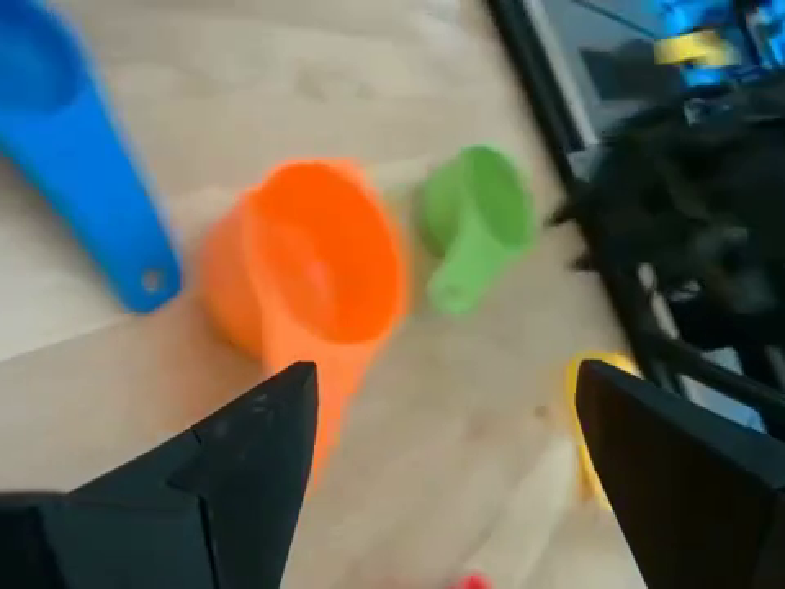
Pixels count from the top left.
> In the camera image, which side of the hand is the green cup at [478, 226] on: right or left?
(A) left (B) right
(B)
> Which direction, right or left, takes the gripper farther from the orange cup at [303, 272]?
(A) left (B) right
(B)
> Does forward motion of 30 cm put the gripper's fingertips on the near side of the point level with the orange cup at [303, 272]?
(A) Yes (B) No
(B)
